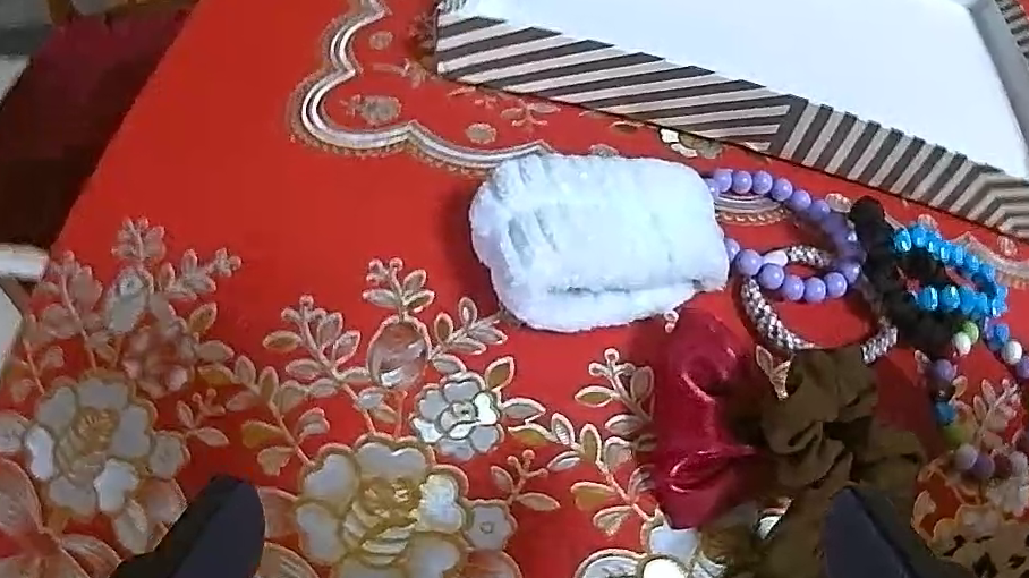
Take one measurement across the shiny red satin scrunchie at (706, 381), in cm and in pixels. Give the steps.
True size ≈ 6.3 cm
Edge pixels: (708, 521), (712, 317)
Size in pixels = √((712 - 708)² + (521 - 317)²) = 204 px
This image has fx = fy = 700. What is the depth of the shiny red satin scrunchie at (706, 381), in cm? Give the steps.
Depth = focal length × true size / size in pixels = 700 × 6.3 / 204 = 21.6 cm
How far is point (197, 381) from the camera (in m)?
0.206
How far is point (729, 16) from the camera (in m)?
0.335
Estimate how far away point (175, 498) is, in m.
0.185
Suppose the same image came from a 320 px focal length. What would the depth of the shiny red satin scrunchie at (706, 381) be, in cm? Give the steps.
Depth = focal length × true size / size in pixels = 320 × 6.3 / 204 = 9.9 cm
